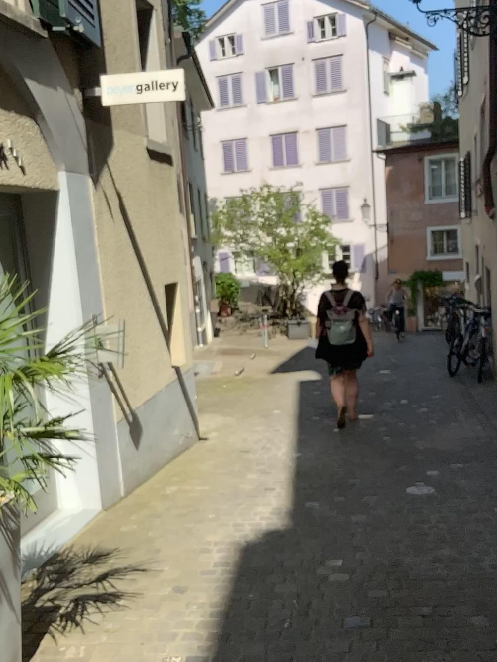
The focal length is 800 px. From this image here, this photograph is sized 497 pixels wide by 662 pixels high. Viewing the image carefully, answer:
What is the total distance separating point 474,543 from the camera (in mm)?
4125

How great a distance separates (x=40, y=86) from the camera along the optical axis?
4.73 m

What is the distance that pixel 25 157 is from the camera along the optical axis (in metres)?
4.52

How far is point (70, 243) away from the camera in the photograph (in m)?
5.00

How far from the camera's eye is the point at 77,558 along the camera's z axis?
4.30 meters

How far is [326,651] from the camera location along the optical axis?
3065 mm

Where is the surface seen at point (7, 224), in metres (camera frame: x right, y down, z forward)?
(-1.45, -0.64, 4.88)

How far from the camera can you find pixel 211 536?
4548 millimetres

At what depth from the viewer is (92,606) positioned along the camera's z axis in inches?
144

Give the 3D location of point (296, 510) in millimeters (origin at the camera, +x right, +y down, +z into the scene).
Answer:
(302, 1124, 4947)

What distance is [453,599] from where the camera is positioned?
11.3ft
